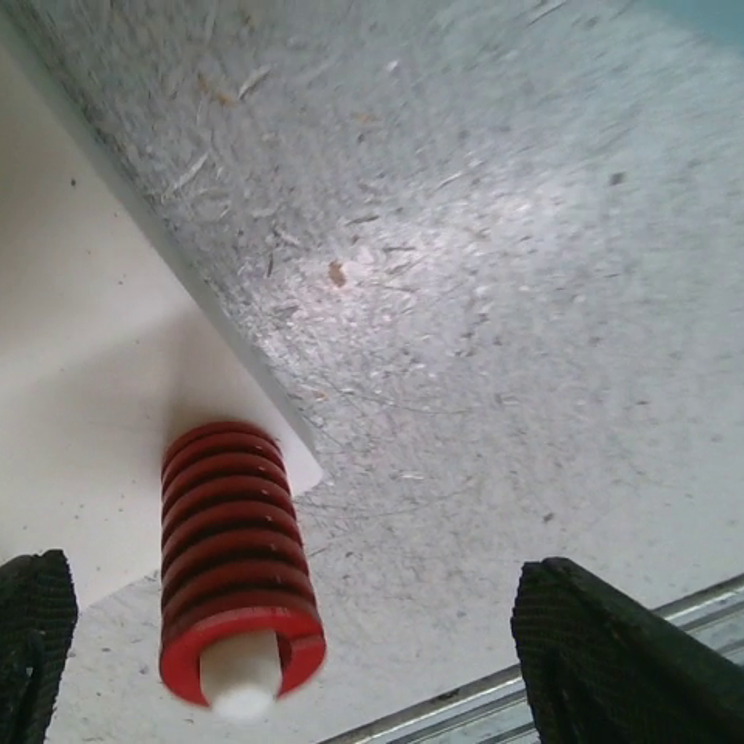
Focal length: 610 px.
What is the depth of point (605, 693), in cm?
7.0
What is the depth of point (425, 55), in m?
0.12
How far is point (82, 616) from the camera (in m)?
0.19
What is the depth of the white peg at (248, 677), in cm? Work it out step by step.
Actual size ≈ 1.3 cm
Opposite edges: (202, 683), (280, 673)
Size in pixels = sqrt((280 - 202)^2 + (683 - 673)^2) = 79 px
Depth = focal length * actual size / size in pixels = 610 * 1.3 / 79 = 10.0 cm
